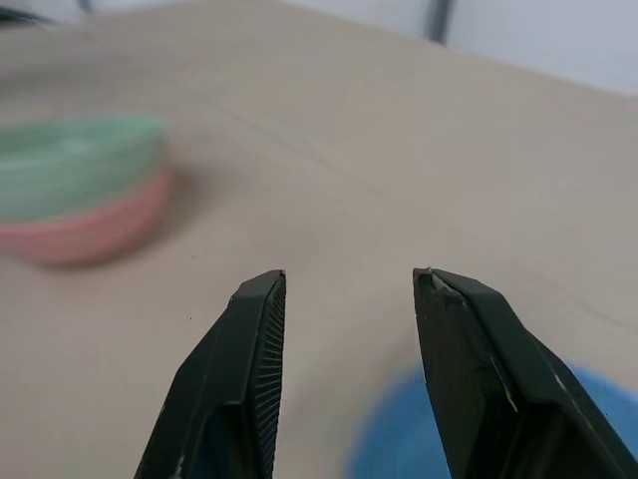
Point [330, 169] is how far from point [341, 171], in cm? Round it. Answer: Straight line: 1 centimeter.
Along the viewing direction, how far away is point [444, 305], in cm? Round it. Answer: Maybe 8 centimeters.
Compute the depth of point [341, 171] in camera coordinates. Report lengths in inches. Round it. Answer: It's about 14 inches away.
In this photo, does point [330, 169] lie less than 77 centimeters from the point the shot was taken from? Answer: yes
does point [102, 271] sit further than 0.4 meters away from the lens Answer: no
